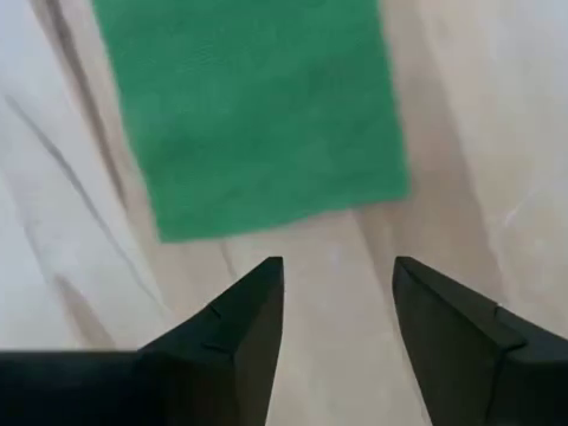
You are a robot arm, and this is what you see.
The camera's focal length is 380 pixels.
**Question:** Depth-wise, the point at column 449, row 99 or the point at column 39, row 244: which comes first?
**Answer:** The point at column 449, row 99 is closer to the camera.

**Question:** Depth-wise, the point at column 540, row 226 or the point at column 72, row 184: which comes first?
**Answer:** The point at column 540, row 226 is closer to the camera.

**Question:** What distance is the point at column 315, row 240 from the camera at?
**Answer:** Approximately 5.8 in.

